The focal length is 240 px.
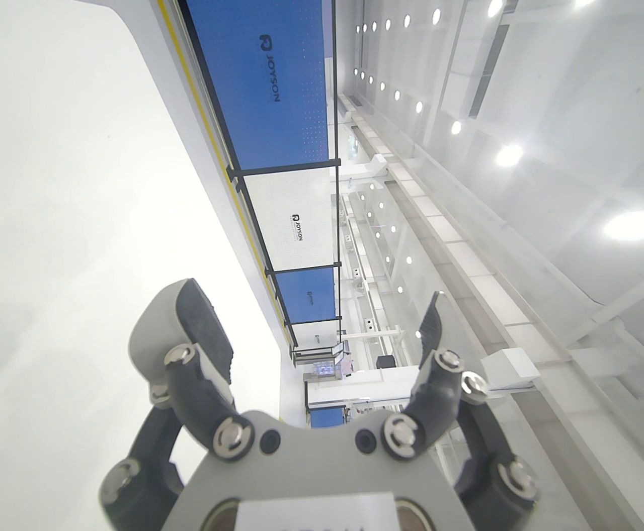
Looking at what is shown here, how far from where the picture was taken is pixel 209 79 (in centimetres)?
178.8

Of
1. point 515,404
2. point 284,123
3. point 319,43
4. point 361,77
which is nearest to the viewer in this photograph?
point 319,43

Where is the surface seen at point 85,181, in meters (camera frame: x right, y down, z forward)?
(-0.222, -0.095, 0.210)

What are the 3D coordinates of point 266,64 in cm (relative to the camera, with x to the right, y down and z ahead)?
(-41.0, -167.9, 172.8)

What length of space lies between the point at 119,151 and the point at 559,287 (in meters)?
3.883

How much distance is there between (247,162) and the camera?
2.205 m

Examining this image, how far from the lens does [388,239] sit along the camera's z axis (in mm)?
6368

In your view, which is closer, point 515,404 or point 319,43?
point 319,43

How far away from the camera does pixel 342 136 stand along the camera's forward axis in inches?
268.56

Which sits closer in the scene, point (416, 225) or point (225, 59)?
point (225, 59)

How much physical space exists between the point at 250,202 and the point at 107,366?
2.245 metres

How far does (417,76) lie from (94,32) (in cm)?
668.5

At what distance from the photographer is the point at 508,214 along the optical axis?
127.02 inches

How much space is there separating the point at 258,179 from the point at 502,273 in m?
3.571

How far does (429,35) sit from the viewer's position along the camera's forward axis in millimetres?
4392

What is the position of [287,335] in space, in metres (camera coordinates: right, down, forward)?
(-0.510, 0.854, 3.586)

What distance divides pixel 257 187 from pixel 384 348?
194.38 inches

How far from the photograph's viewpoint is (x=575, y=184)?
7.896 feet

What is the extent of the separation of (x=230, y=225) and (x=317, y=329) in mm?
2152

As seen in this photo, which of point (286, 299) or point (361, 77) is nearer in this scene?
point (286, 299)

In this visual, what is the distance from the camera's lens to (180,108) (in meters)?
1.516

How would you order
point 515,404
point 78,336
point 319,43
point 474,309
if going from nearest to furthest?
point 78,336 < point 319,43 < point 515,404 < point 474,309

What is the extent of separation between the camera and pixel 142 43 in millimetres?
1169
